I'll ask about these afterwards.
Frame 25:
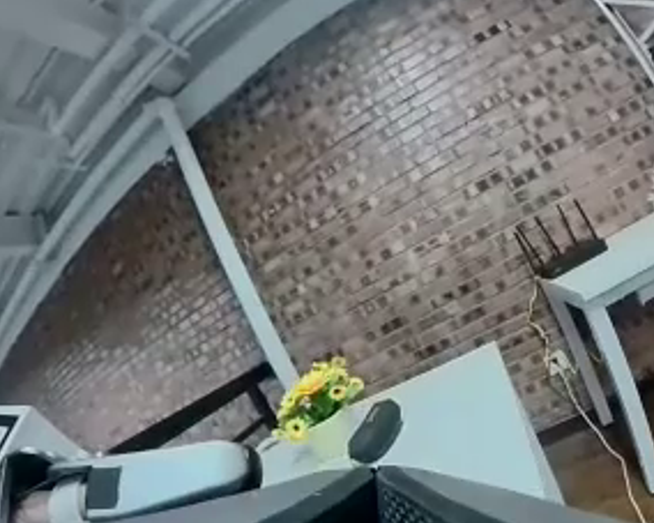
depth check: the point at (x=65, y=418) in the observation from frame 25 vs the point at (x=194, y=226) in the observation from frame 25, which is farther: I think the point at (x=65, y=418) in the observation from frame 25.
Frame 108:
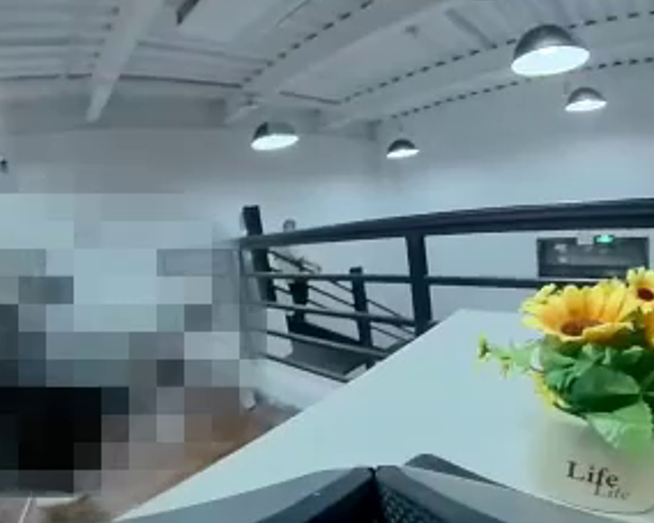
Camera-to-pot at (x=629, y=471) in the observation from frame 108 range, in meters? Depth: 0.16 metres.
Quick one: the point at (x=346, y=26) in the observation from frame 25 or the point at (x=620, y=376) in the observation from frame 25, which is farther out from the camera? The point at (x=346, y=26) in the observation from frame 25, I'd say.
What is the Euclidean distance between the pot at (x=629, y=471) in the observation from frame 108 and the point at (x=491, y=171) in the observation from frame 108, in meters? I'd say 5.08 metres.
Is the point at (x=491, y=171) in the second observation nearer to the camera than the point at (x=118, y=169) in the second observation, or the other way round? The point at (x=118, y=169) in the second observation is in front.
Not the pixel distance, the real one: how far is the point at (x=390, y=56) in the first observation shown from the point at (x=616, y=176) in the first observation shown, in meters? The distance is about 1.07 metres.
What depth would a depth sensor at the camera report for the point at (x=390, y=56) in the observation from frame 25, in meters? 1.41 metres.
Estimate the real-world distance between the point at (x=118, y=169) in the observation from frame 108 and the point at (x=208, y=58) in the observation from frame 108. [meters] Roughly 1.42 metres.
